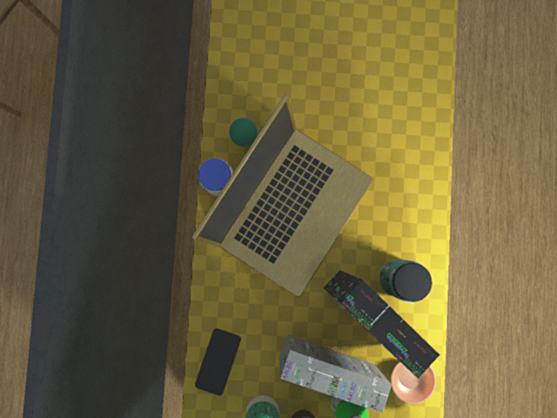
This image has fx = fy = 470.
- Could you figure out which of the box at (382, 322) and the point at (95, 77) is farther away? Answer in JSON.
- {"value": "point at (95, 77)"}
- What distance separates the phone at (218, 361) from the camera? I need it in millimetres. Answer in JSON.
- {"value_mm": 1080}
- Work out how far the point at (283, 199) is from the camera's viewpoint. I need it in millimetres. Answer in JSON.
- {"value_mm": 1104}
